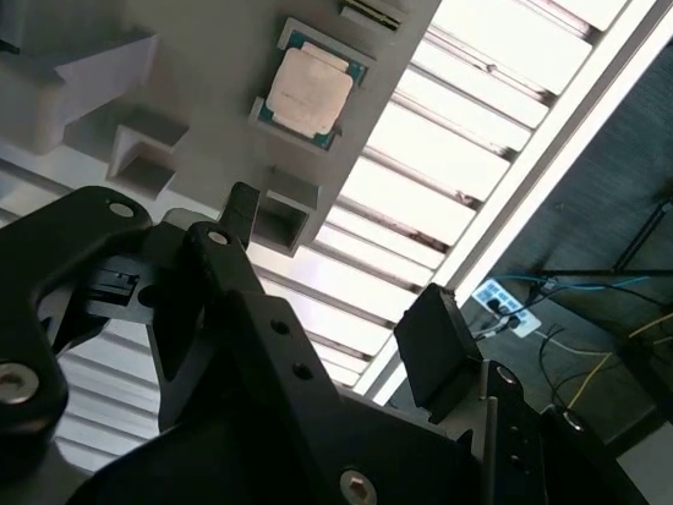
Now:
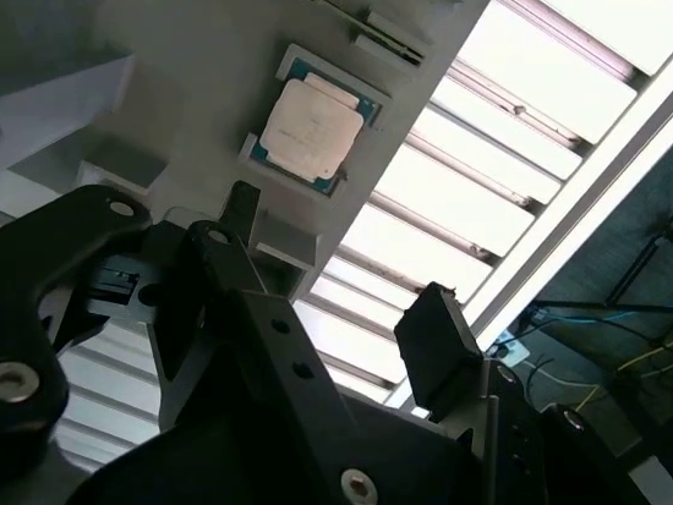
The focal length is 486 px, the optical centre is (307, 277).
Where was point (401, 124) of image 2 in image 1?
[386, 84]
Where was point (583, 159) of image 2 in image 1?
[549, 109]
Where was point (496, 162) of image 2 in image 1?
[472, 115]
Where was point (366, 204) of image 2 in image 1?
[360, 158]
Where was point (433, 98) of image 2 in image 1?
[414, 60]
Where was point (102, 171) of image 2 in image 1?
[136, 134]
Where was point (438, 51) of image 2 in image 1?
[413, 18]
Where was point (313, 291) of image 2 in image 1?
[318, 238]
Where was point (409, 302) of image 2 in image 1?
[403, 246]
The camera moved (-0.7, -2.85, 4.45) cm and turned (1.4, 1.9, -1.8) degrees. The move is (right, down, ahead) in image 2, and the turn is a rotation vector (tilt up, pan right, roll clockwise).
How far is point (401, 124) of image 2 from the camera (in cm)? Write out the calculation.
Same point in image 1: (386, 84)
Lens distortion: small
Corrected for the turn = (386, 84) rotated by (-1.4, -1.9, 1.8) degrees = (375, 101)
Disparity in x = 375 − 401 = -26 px
Pixels from centre = 375 − 307 = 68 px
Depth = (focal length × move right − pixels from centre × move ahead) ÷ disparity = (486 × (-0.7) − 68 × 4.45) ÷ (-26) = (-340.2 − 302.6) ÷ (-26) = -642.8 ÷ (-26) = 24.7 cm
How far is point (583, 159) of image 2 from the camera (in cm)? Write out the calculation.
Same point in image 1: (549, 109)
Lens distortion: small
Corrected for the turn = (549, 109) rotated by (-1.4, -1.9, 1.8) degrees = (532, 132)
Disparity in x = 532 − 583 = -51 px
Pixels from centre = 532 − 307 = 225 px
Depth = (focal length × move right − pixels from centre × move ahead) ÷ disparity = (486 × (-0.7) − 225 × 4.45) ÷ (-51) = (-340.2 − 1001.25) ÷ (-51) = -1341.45 ÷ (-51) = 26.3 cm
